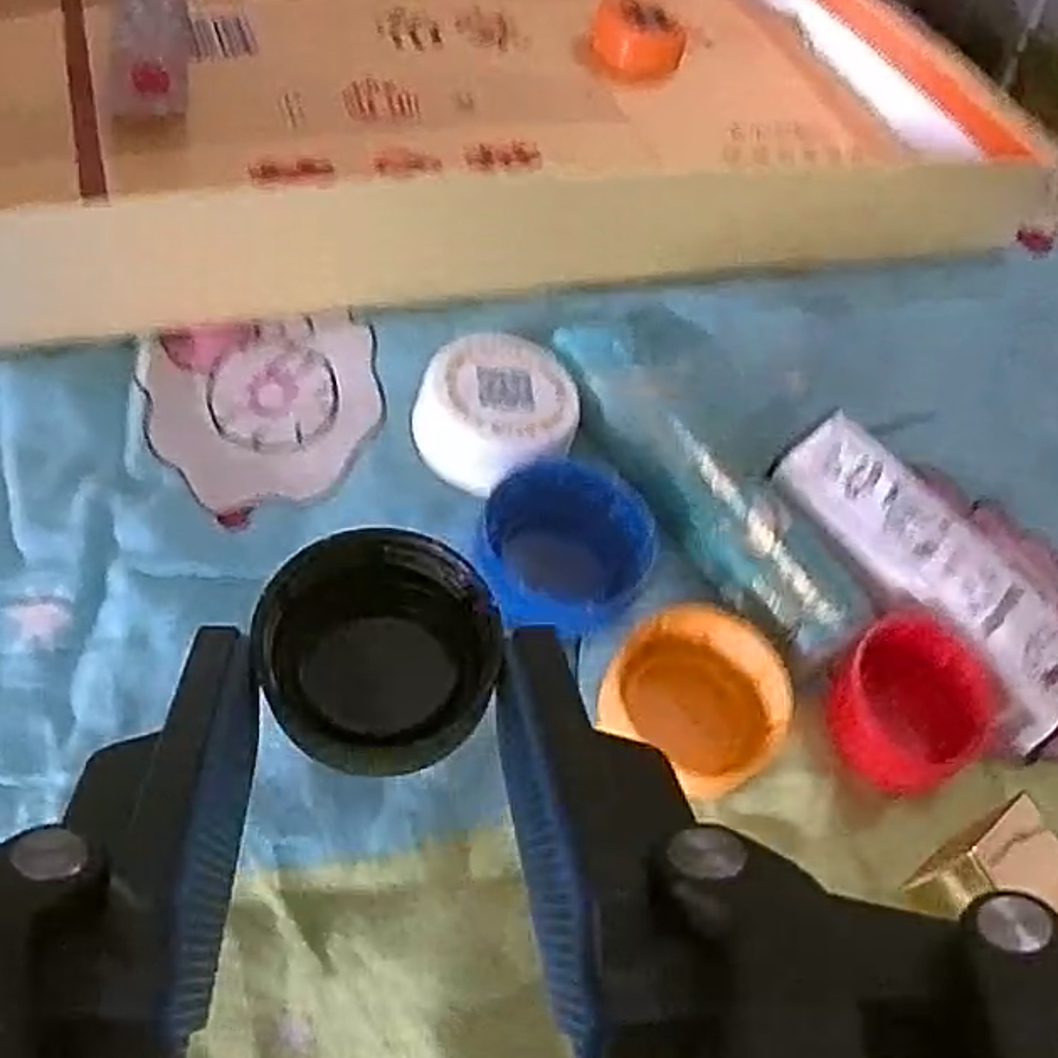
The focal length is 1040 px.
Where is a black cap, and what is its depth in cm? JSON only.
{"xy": [379, 645], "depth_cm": 12.6}
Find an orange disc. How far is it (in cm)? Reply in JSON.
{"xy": [631, 37], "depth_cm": 29.6}
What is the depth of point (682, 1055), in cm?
6.6
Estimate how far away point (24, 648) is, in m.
0.152
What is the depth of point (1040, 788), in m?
0.153
